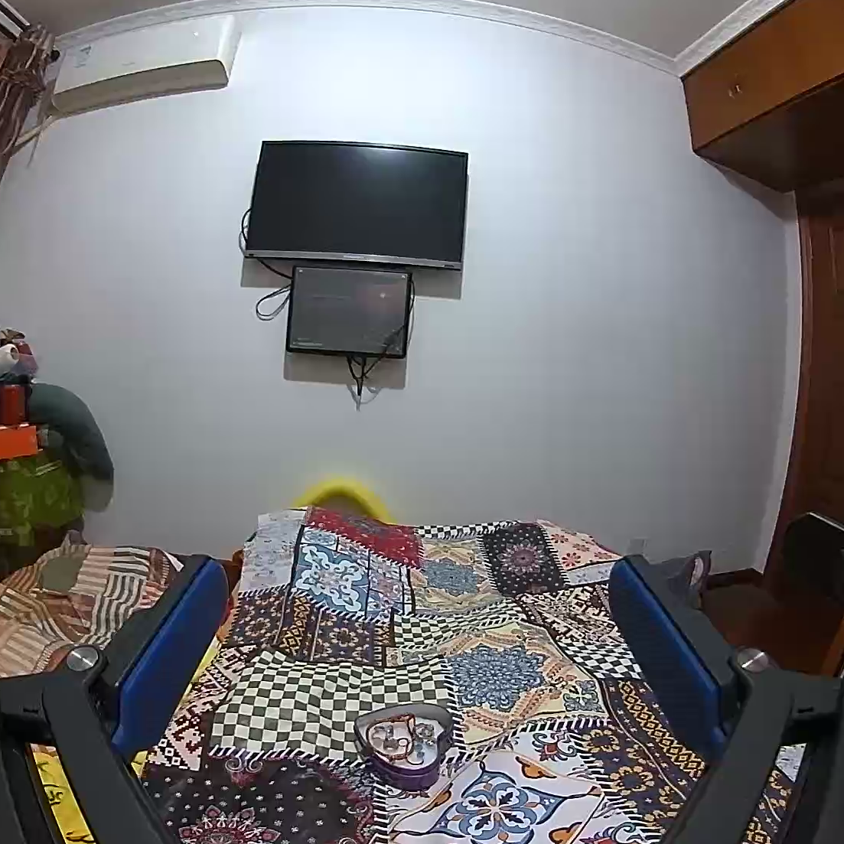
Query: Which of the purple heart-shaped jewelry box at (404, 744) and the smaller screen at (350, 310) is at the front, depth-wise?
Result: purple heart-shaped jewelry box
Query: How wide does the smaller screen at (350, 310) measure? Answer in centimetres.
Result: 38.6
Query: Which one's nearer, the dark television at (358, 203) or the patchwork quilt at (479, 662)?
Result: patchwork quilt
Query: How far is the air conditioner at (142, 73) from where the picture was taken? Answer in centimetres.
Result: 117.8
